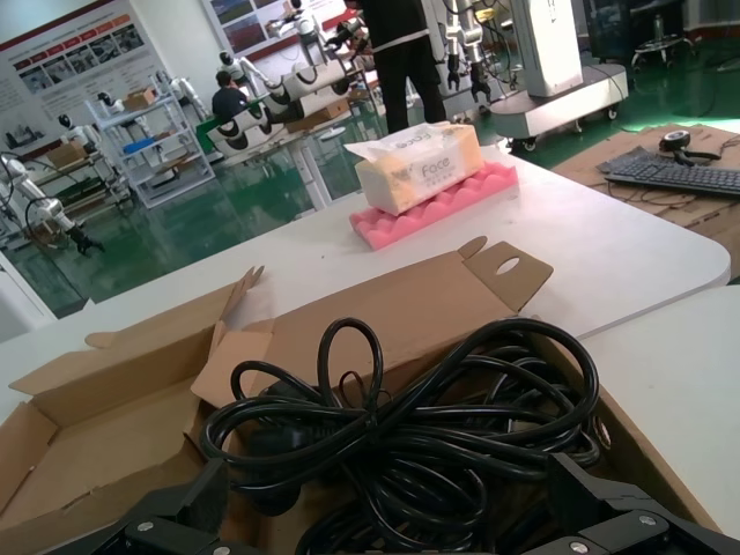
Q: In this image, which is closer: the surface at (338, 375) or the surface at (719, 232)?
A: The surface at (338, 375), by the look of it.
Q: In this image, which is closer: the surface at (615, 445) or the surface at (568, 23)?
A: The surface at (615, 445), by the look of it.
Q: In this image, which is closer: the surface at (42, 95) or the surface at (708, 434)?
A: The surface at (708, 434), by the look of it.
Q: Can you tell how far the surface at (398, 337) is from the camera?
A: It's roughly 14.9 inches from the lens.
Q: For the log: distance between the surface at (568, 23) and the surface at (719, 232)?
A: approx 59.2 inches
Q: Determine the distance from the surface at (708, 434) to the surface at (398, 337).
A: Just about 8.4 inches.
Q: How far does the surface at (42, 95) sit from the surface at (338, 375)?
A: It's about 284.3 inches.
